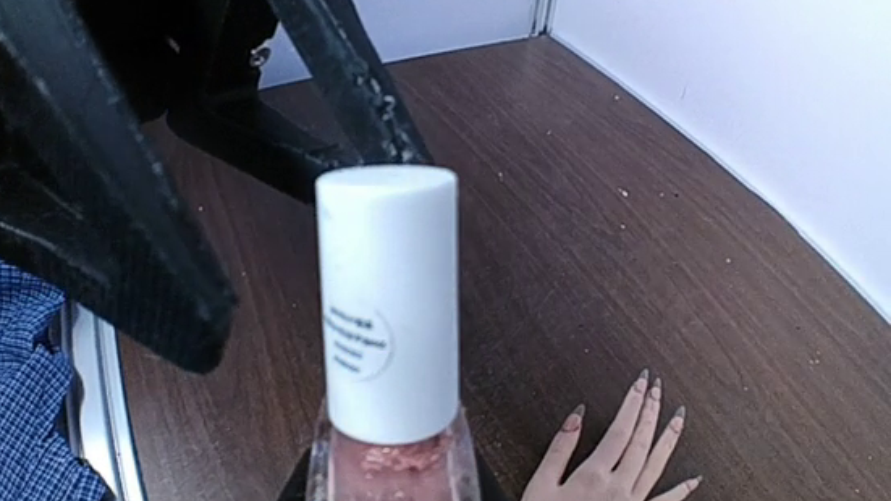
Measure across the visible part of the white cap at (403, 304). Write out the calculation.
True size ≈ 1.5 cm
Opposite edges: (322, 306), (458, 304)
Apparent size = √((458 - 322)² + (306 - 304)²) = 136 px
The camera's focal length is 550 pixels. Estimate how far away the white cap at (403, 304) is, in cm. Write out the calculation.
Depth = focal length × true size / apparent size = 550 × 1.5 / 136 = 6.1 cm
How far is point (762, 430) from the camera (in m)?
0.34
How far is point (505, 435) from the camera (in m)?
0.36
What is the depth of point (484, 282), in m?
0.47
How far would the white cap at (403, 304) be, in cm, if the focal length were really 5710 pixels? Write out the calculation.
Depth = focal length × true size / apparent size = 5710 × 1.5 / 136 = 63.0 cm
